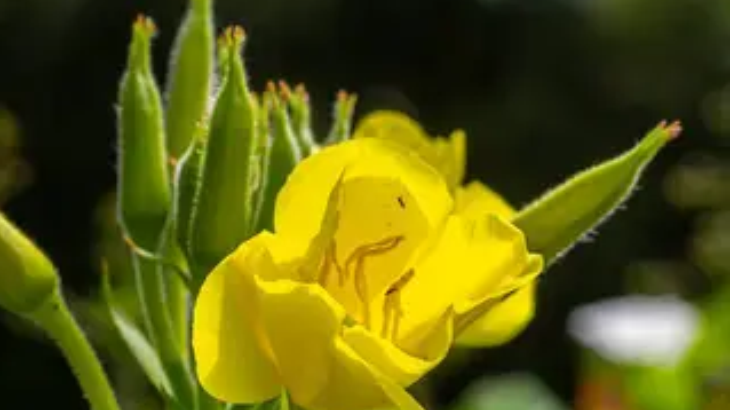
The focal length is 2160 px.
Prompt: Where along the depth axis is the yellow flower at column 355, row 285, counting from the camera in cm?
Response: About 24.7 cm

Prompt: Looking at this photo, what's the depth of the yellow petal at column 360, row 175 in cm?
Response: About 23.9 cm

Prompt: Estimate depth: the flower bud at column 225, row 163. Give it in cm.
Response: About 24.3 cm

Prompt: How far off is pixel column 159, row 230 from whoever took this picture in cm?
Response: About 26.0 cm

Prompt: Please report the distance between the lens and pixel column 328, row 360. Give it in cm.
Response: About 22.8 cm

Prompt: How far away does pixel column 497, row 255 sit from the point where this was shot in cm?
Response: About 23.6 cm

